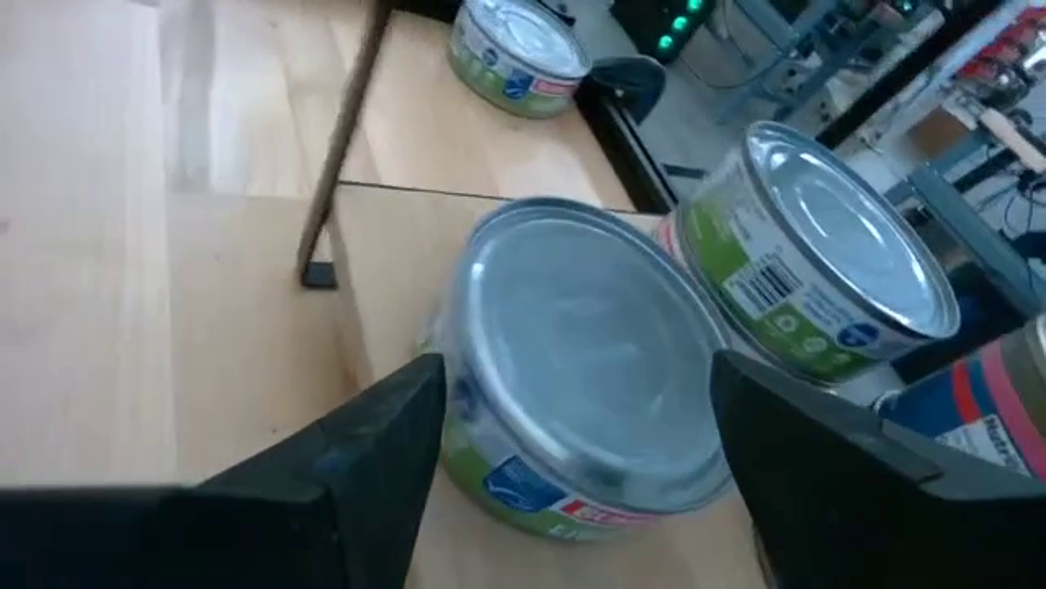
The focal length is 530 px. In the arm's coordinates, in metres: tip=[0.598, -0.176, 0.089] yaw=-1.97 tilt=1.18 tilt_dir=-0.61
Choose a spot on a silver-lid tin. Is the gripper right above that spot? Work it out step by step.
Silver-lid tin: pixel (582, 385)
Where the gripper would land: (558, 400)
Offset right in the picture ~ 0.006 m
Offset up in the picture ~ 0.006 m
Picture right, in the arm's axes = (cos(yaw), sin(yaw)) = (cos(-1.97), sin(-1.97)) = (-0.389, -0.921)
Picture up, in the arm's axes = (-sin(yaw), cos(yaw)) = (0.921, -0.389)
Move = offset right * picture right + offset up * picture up = 0.006 * (-0.389, -0.921) + 0.006 * (0.921, -0.389) = (0.003, -0.008) m
Target = tip + move = (0.598, -0.176) + (0.003, -0.008) = (0.601, -0.184) m
Distance to move = sqrt(0.003**2 + (-0.008)**2) = 0.009 m
Lined up (within 0.02 m)? 0.009 < 0.02, so yes
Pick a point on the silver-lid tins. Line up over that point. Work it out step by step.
Silver-lid tins: pixel (819, 260)
Where the gripper would land: (558, 400)
Offset right in the picture ~ 0.064 m
Offset up in the picture ~ 0.042 m
Picture right, in the arm's axes = (cos(yaw), sin(yaw)) = (cos(-1.97), sin(-1.97)) = (-0.389, -0.921)
Picture up, in the arm's axes = (-sin(yaw), cos(yaw)) = (0.921, -0.389)
Move = offset right * picture right + offset up * picture up = 0.064 * (-0.389, -0.921) + 0.042 * (0.921, -0.389) = (0.014, -0.075) m
Target = tip + move = (0.598, -0.176) + (0.014, -0.075) = (0.612, -0.251) m
Distance to move = sqrt(0.014**2 + (-0.075)**2) = 0.076 m
Already lined up (within 0.02 m)? 0.076 >= 0.02, so no
